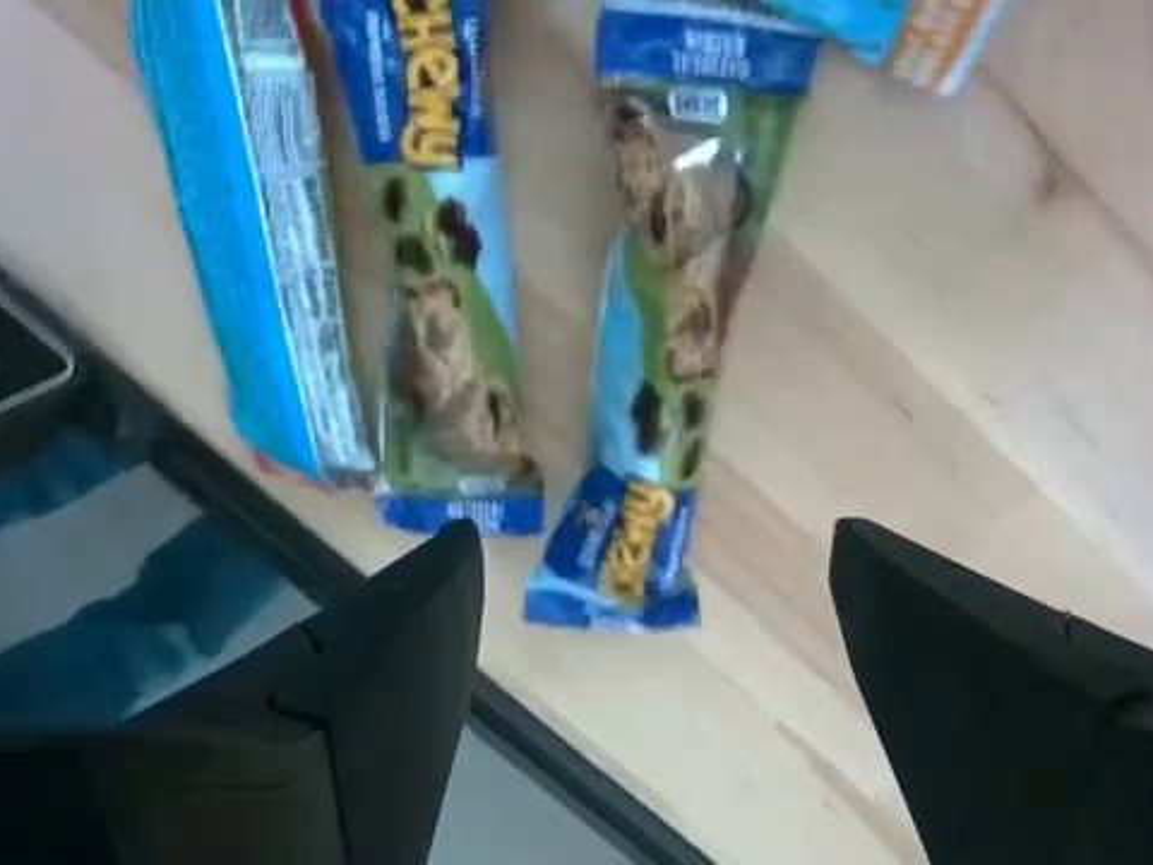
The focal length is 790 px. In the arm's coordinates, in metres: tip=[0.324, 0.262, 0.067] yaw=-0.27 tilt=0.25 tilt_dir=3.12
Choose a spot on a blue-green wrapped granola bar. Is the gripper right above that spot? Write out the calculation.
Blue-green wrapped granola bar: at (664, 361)
Going straight down, the gripper lands at: (719, 413)
Gap right in the image: about -0.010 m
Gap up in the image: about 0.012 m
Image right, in the arm's axes = (cos(yaw), sin(yaw)) = (cos(-0.27), sin(-0.27)) = (0.964, -0.267)
Image up, in the arm's axes = (-sin(yaw), cos(yaw)) = (0.267, 0.964)
Move = gap right * image right + gap up * image up = -0.010 * (0.964, -0.267) + 0.012 * (0.267, 0.964) = (-0.006, 0.014) m
Target = tip + move = (0.324, 0.262) + (-0.006, 0.014) = (0.318, 0.276) m
Length of the move = sqrt((-0.006)^2 + 0.014^2) = 0.015 m
Lined up (within 0.02 m)? 0.015 < 0.02, so yes
